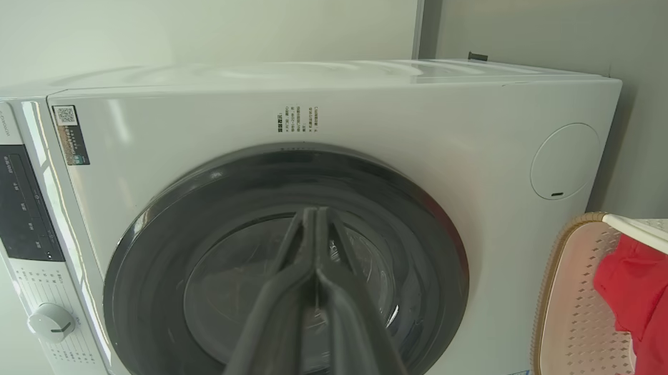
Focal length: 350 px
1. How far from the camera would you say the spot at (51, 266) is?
about 46.8 centimeters
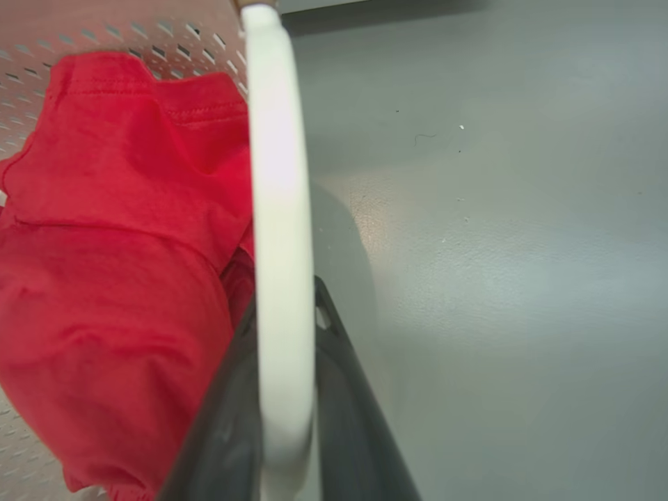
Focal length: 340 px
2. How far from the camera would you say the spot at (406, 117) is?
about 22.7 centimeters
